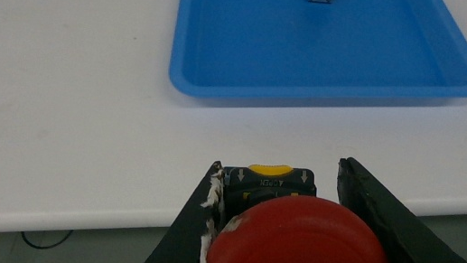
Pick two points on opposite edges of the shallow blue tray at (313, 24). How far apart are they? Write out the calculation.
Real size ≈ 33.4 cm
Opposite edges: (176, 24), (455, 24)
Size in pixels = 455 - 176 = 279 px
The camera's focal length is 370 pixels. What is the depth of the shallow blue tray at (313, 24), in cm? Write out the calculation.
Depth = focal length · real size / size in pixels = 370 · 33.4 / 279 = 44.3 cm
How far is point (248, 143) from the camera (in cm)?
36.5
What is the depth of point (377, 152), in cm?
36.3
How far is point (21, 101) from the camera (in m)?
0.394
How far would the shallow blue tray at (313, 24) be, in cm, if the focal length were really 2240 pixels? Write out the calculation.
Depth = focal length · real size / size in pixels = 2240 · 33.4 / 279 = 268.2 cm
